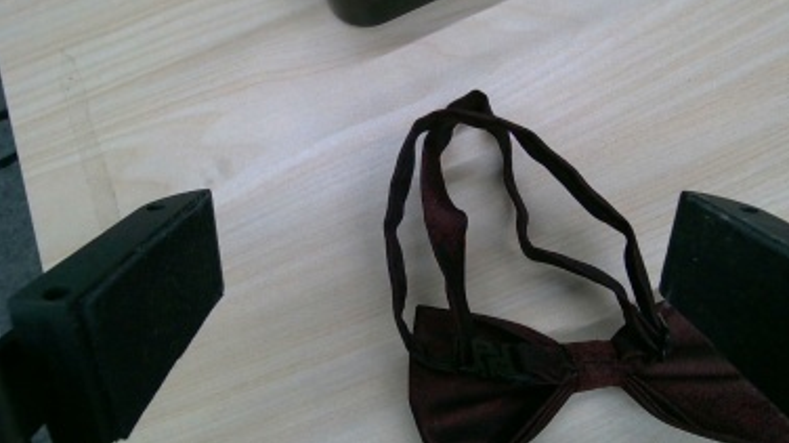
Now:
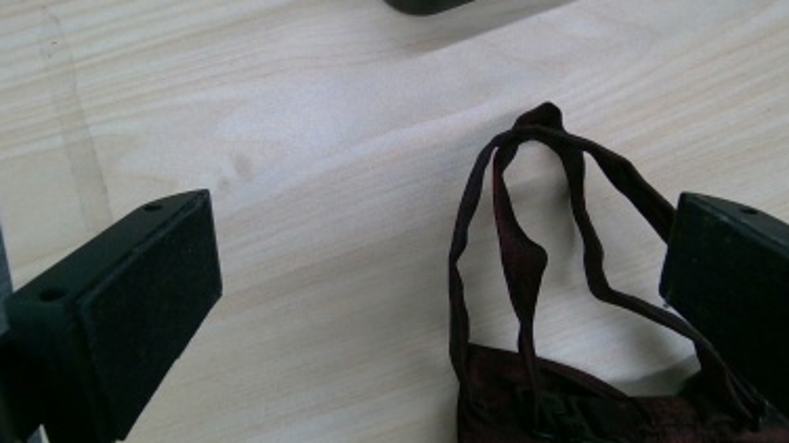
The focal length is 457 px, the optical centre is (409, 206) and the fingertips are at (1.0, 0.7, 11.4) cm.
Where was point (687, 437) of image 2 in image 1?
[605, 372]
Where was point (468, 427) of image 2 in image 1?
[415, 374]
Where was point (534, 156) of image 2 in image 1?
[472, 139]
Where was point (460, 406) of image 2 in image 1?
[410, 358]
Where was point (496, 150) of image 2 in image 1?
[426, 133]
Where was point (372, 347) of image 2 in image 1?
[338, 312]
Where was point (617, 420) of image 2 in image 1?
[541, 360]
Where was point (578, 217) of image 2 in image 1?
[509, 188]
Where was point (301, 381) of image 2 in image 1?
[278, 345]
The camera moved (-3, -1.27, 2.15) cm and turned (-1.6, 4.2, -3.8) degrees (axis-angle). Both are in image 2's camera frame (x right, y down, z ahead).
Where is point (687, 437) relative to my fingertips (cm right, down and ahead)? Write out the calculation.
Same point in image 1: (605, 372)
Lens distortion: small
Corrected for the turn = (605, 372) rotated by (1.6, -4.2, 3.8) degrees = (554, 364)
Parallax in x = 554 − 687 = -133 px
Pixels from centre = 554 − 409 = 145 px
Depth = (focal length × move right − pixels from centre × move ahead) ÷ parallax = (457 × (-3) − 145 × 2.15) ÷ (-133) = (-1371 − 311.75) ÷ (-133) = -1682.75 ÷ (-133) = 12.7 cm
Right of the camera = (x − centre x) × depth ÷ focal length = (687 − 409) × 12.7 ÷ 457 = 7.7 cm
Down from the camera = (y − centre y) × depth ÷ focal length = (437 − 206) × 12.7 ÷ 457 = 6.4 cm
From the fingertips = (right, down, depth) − fingertips = (7.7, 6.4, 12.7) − (1.0, 0.7, 11.4) = (6.7, 5.7, 1.3) cm
Would the fingertips close on that exact spot? no
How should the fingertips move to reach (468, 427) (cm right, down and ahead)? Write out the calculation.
Same point in image 1: (415, 374)
Lens distortion: small
Corrected for the turn = (415, 374) rotated by (1.6, -4.2, 3.8) degrees = (371, 359)
Parallax in x = 371 − 468 = -97 px
Pixels from centre = 371 − 409 = -38 px
Depth = (focal length × move right − pixels from centre × move ahead) ÷ parallax = (457 × (-3) − (-38) × 2.15) ÷ (-97) = (-1371 − (-81.7)) ÷ (-97) = -1289.3 ÷ (-97) = 13.3 cm
Right of the camera = (x − centre x) × depth ÷ focal length = (468 − 409) × 13.3 ÷ 457 = 1.7 cm
Down from the camera = (y − centre y) × depth ÷ focal length = (427 − 206) × 13.3 ÷ 457 = 6.4 cm
From the fingertips = (right, down, depth) − fingertips = (1.7, 6.4, 13.3) − (1.0, 0.7, 11.4) = (0.7, 5.7, 1.9) cm
Would the fingertips close on that exact spot? no
